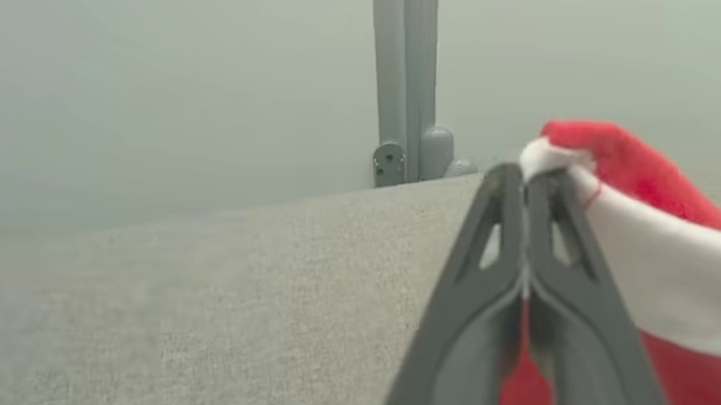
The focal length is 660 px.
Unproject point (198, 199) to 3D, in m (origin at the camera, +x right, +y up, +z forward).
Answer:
(-0.168, 0.005, 0.762)

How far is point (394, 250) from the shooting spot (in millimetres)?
399

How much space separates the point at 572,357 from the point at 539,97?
751 mm

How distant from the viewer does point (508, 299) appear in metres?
0.08

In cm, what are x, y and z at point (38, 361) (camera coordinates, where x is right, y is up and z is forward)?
(-14.7, -7.3, 34.9)

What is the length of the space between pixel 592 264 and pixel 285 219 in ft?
1.22

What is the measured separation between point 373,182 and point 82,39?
0.32m

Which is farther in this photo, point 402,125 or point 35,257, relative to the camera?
point 402,125

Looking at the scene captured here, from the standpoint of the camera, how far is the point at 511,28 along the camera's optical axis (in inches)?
28.54

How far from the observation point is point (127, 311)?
0.38 meters

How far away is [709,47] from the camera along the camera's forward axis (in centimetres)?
77.7

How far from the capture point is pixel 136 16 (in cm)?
64.7

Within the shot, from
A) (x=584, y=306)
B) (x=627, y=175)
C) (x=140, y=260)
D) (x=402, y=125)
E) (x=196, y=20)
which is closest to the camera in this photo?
(x=584, y=306)

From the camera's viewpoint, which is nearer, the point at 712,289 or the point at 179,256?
the point at 712,289

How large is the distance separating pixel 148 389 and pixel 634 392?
295 millimetres

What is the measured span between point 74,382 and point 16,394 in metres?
0.02

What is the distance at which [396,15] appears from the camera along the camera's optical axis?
68.8cm

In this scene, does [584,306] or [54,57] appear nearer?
[584,306]

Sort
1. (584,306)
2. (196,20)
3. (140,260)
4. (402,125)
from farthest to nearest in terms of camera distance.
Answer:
1. (402,125)
2. (196,20)
3. (140,260)
4. (584,306)

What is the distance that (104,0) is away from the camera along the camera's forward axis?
0.64 m

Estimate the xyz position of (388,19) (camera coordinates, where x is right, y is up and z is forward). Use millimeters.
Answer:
(30, 193, 688)

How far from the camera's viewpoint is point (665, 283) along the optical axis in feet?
0.36

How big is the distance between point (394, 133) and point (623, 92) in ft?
1.00
